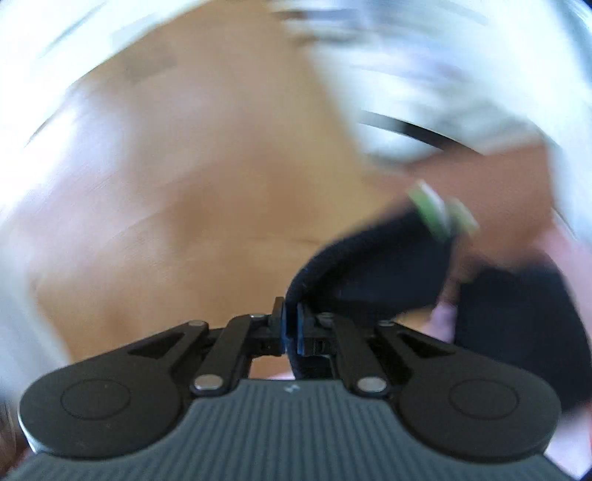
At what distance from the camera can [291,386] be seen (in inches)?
2.24

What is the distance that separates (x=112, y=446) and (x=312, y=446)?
37 millimetres

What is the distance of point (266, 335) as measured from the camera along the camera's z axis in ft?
0.284

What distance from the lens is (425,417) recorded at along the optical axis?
4.3 centimetres

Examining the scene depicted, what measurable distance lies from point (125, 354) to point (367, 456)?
2.48 inches

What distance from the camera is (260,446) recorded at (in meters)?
0.040

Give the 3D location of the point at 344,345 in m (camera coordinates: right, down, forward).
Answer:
(0.015, 0.029, 0.071)

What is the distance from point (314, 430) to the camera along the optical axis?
0.044 metres

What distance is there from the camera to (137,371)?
0.054m

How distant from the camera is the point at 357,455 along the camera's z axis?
0.037 m

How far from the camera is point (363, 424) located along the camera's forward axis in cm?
4.4

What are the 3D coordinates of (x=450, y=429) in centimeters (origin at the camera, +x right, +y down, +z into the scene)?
(3.2, 3.8, 3.9)

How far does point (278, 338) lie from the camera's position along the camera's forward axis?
0.281 feet

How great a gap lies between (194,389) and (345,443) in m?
0.034

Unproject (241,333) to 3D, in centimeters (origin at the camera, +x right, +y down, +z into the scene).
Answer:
(-1.5, 2.9, 8.0)

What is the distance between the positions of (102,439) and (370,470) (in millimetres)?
48
